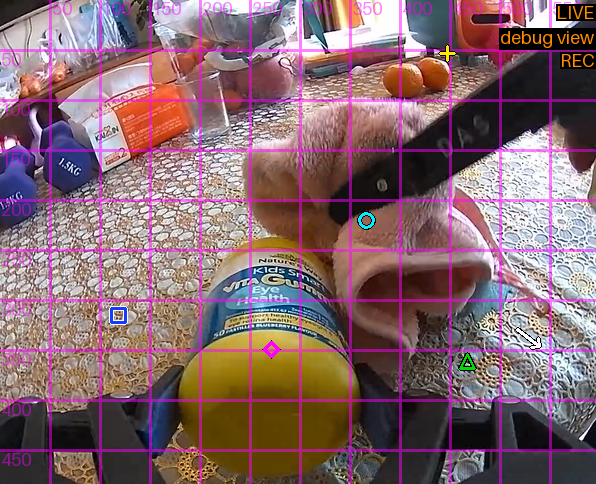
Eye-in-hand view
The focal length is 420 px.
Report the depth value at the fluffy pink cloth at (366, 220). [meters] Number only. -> 0.178
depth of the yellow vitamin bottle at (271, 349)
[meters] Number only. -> 0.112
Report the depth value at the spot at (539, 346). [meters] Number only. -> 0.197
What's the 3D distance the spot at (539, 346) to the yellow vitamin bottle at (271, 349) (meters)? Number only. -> 0.166
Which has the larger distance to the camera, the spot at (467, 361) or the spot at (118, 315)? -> spot at (118, 315)
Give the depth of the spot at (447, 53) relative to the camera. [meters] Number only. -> 0.714
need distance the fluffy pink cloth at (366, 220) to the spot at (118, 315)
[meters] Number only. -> 0.187
